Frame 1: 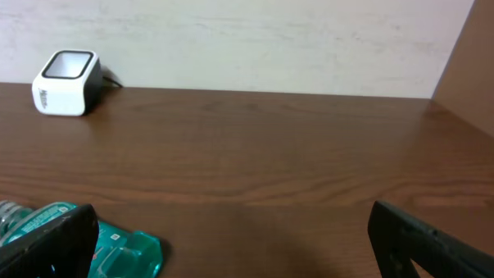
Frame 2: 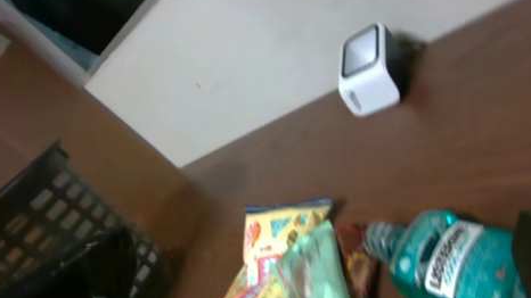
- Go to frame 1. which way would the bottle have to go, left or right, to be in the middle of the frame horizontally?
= right
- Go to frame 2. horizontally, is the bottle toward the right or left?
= right
